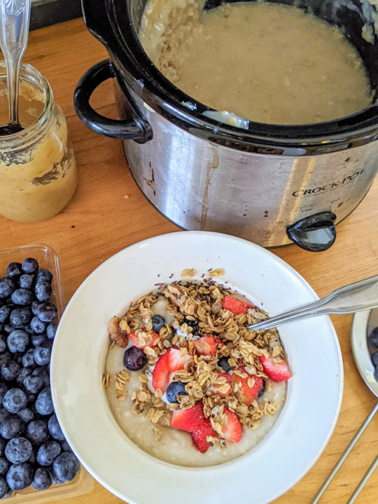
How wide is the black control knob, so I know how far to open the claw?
About 1.6 inches
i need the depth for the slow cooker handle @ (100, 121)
About 24.4 inches
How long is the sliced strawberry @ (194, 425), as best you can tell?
About 1.6 inches
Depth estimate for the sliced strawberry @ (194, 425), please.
About 25.4 inches
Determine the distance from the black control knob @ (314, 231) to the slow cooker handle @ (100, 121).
About 8.4 inches
